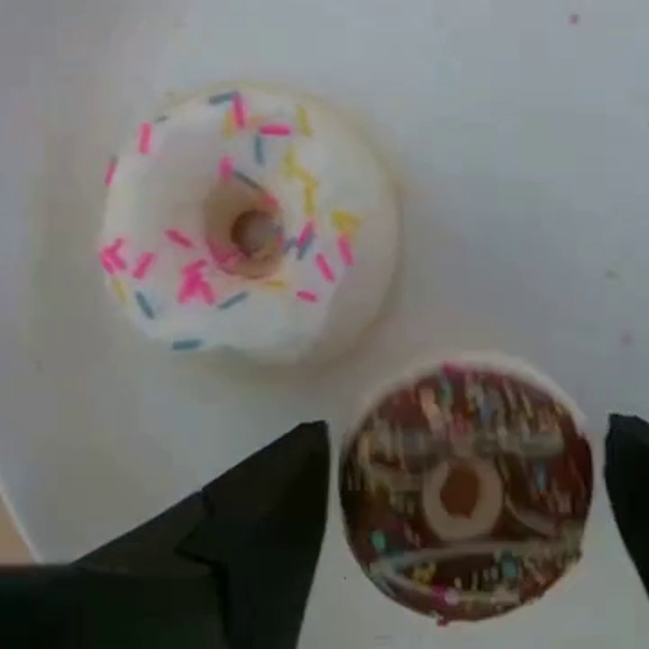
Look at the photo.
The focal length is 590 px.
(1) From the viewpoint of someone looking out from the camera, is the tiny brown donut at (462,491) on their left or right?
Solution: right
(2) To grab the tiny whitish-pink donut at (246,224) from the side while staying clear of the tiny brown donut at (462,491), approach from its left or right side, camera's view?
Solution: left
